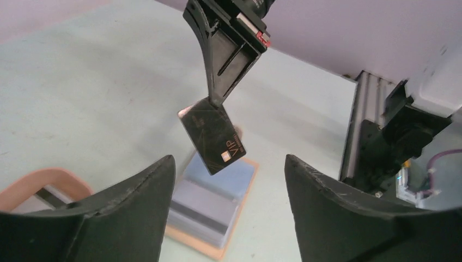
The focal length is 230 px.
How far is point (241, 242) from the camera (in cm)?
31.0
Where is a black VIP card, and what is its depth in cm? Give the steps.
Position in the image: (206, 121)
Edge pixels: (196, 102), (229, 164)
Apparent span = √((229 − 196)² + (164 − 102)²) = 70 px
Physical span ≈ 8.3 cm
Depth = focal length × physical span ÷ apparent span = 230 × 8.3 ÷ 70 = 27.3 cm
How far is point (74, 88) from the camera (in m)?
0.428
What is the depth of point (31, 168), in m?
0.324
